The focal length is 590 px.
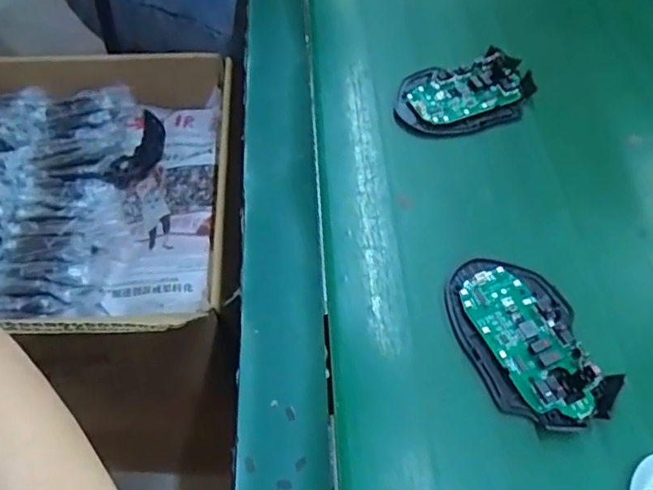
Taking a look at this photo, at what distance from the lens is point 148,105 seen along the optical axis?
0.77m

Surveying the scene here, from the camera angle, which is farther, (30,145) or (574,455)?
(30,145)

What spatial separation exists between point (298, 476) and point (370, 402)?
0.189ft

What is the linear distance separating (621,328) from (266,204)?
25.8 cm

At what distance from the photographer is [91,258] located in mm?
611

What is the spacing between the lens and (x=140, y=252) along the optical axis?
2.153 ft

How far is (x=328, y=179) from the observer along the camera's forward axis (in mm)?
442

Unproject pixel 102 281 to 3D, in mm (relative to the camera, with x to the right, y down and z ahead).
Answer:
(-231, 38, 602)

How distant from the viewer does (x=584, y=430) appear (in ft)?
1.09

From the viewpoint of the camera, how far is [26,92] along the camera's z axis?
0.74m

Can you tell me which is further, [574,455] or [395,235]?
[395,235]

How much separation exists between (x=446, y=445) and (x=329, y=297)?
112 mm

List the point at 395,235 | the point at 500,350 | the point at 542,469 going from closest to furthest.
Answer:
the point at 542,469
the point at 500,350
the point at 395,235

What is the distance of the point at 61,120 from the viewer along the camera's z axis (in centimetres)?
71.7

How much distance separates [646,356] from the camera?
1.343ft

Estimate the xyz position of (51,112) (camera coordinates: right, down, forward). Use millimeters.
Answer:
(-345, -166, 728)

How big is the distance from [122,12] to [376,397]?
2.601 feet

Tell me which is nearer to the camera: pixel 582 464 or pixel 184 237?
pixel 582 464

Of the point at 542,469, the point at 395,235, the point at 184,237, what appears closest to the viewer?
the point at 542,469

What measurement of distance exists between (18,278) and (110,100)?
26.9 cm

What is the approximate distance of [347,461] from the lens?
326 millimetres

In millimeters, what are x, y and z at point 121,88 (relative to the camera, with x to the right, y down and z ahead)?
(-262, -199, 741)

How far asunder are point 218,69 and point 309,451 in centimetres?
54.1
